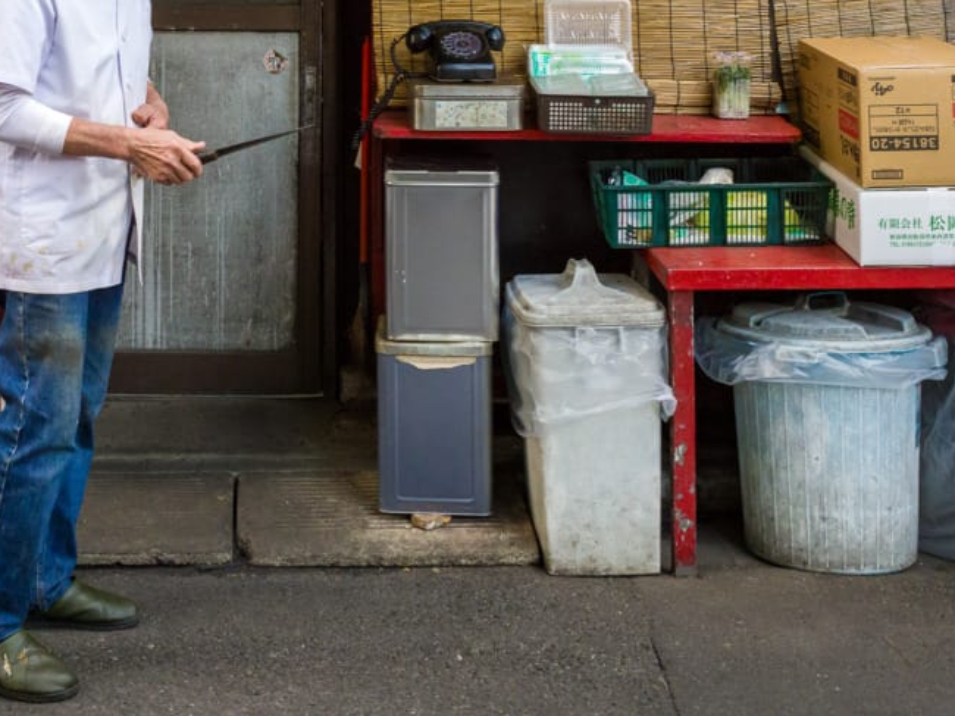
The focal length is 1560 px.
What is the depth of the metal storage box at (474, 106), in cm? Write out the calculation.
Opposite edges: (411, 105), (523, 106)
Real span across the line of sight ≈ 35.2 cm
Apparent span = √((523 - 411)² + (106 - 105)²) = 112 px
Depth = focal length · real span / apparent span = 1560 · 35.2 / 112 = 490.3 cm
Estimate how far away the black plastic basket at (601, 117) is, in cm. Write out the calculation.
Opposite edges: (534, 116), (653, 114)
Real span across the line of sight ≈ 36.4 cm
Apparent span = √((653 - 534)² + (116 - 114)²) = 119 px
Depth = focal length · real span / apparent span = 1560 · 36.4 / 119 = 477.2 cm
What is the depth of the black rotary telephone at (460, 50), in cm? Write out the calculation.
Opposite edges: (403, 39), (504, 42)
Real span across the line of sight ≈ 33.0 cm
Apparent span = √((504 - 403)² + (42 - 39)²) = 101 px
Depth = focal length · real span / apparent span = 1560 · 33.0 / 101 = 509.7 cm
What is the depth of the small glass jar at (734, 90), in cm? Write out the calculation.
Opposite edges: (732, 51), (732, 120)
Real span across the line of sight ≈ 22.7 cm
Apparent span = 120 - 51 = 69 px
Depth = focal length · real span / apparent span = 1560 · 22.7 / 69 = 513.2 cm
